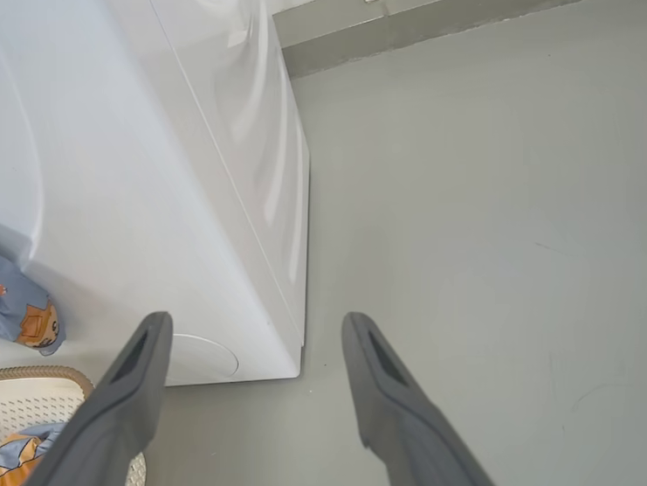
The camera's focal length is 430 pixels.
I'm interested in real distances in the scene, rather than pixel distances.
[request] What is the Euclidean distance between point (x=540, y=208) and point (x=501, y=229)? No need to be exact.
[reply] It comes to 2in.
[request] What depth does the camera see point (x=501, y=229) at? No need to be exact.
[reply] 22in, roughly.
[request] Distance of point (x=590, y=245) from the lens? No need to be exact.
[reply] Estimated at 20in.
